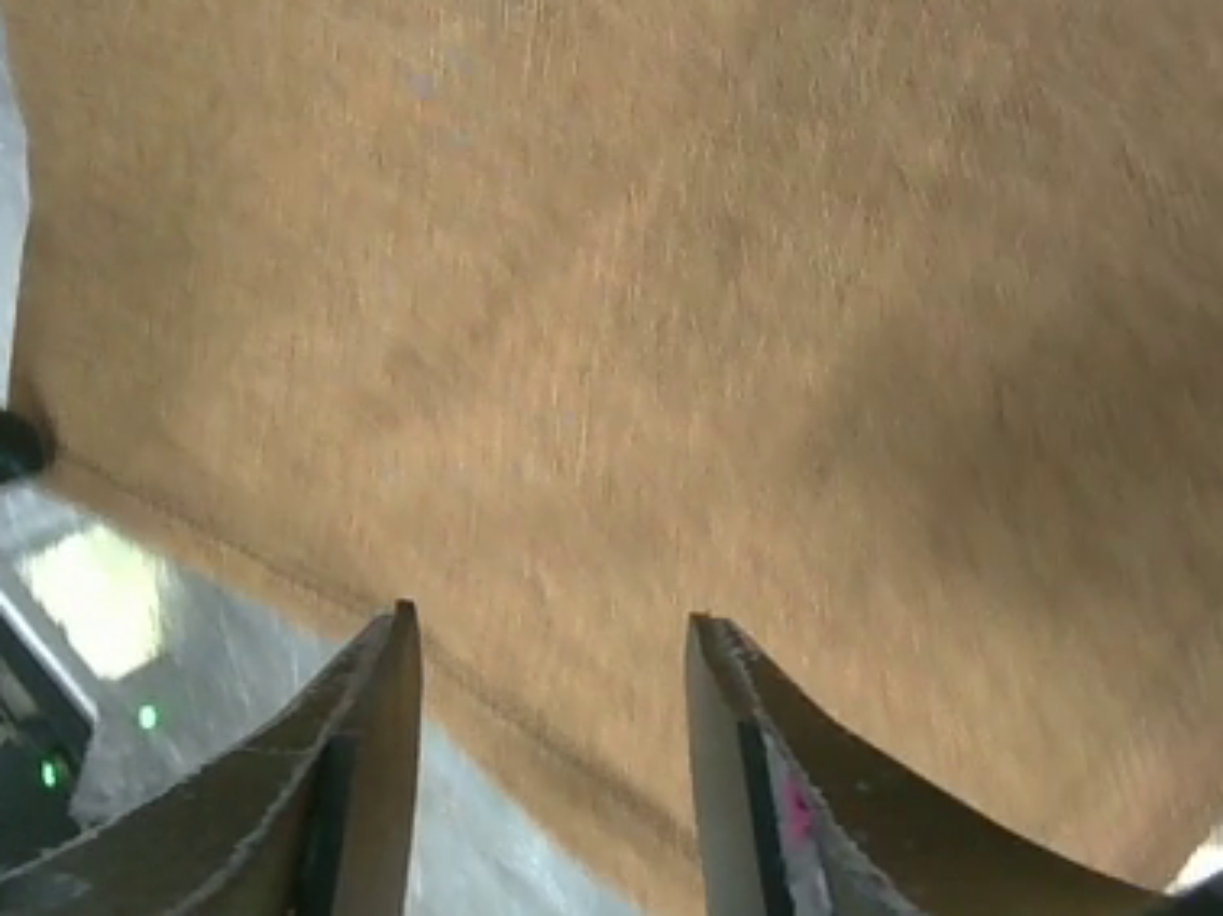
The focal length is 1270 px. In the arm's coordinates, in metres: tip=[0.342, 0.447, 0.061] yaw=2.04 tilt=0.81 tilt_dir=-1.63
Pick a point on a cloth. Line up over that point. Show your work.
Cloth: at (939, 186)
Where the gripper would land: (780, 493)
Error right in the picture ~ 0.019 m
Error up in the picture ~ 0.048 m
Picture right, in the arm's axes = (cos(yaw), sin(yaw)) = (cos(2.04), sin(2.04)) = (-0.452, 0.892)
Picture up, in the arm's axes = (-sin(yaw), cos(yaw)) = (-0.892, -0.452)
Move = error right * picture right + error up * picture up = 0.019 * (-0.452, 0.892) + 0.048 * (-0.892, -0.452) = (-0.051, -0.005) m
Goal = tip + move = (0.342, 0.447) + (-0.051, -0.005) = (0.291, 0.442) m
Distance to move = sqrt((-0.051)**2 + (-0.005)**2) = 0.051 m
Already lined up (within 0.02 m)? 0.051 >= 0.02, so no
